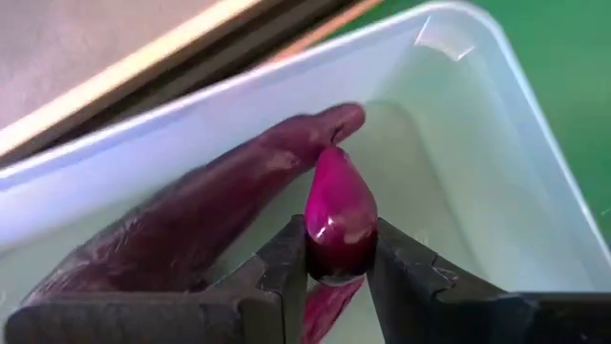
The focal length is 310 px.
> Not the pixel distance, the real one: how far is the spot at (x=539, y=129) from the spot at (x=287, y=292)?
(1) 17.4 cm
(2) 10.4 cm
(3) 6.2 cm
1
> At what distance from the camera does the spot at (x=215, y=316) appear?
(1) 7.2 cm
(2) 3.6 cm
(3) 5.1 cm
2
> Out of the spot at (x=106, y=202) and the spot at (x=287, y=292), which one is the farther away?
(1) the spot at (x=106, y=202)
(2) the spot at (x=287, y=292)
1
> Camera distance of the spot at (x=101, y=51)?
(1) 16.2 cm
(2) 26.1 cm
1
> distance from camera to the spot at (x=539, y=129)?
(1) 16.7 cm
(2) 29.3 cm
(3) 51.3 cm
1
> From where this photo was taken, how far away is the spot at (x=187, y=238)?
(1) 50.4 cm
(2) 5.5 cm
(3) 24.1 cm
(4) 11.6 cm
4
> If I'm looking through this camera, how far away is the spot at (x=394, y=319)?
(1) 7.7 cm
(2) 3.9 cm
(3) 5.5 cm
1
